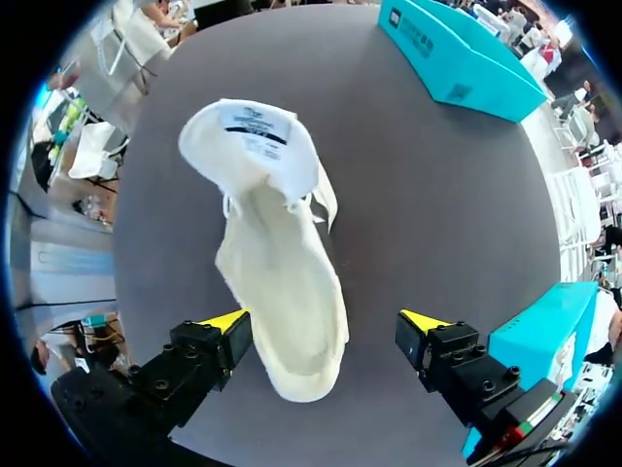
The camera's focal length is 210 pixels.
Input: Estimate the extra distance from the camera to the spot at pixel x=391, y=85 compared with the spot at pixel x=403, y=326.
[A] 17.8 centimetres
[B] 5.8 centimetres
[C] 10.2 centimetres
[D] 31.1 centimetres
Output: [A] 17.8 centimetres
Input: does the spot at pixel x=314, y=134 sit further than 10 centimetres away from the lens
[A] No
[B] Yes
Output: [B] Yes
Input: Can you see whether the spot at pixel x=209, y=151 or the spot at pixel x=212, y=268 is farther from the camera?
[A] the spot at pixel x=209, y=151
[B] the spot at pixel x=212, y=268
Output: [B] the spot at pixel x=212, y=268
